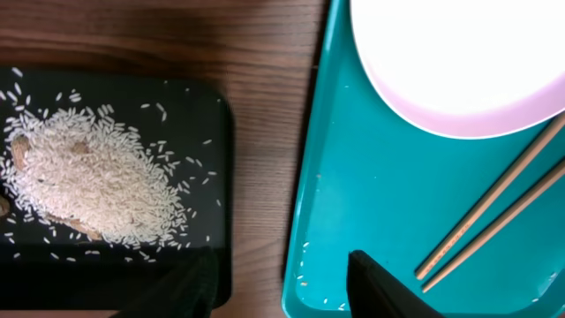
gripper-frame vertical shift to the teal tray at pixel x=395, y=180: 4.6 cm down.
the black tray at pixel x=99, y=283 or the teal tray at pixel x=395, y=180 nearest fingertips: The teal tray.
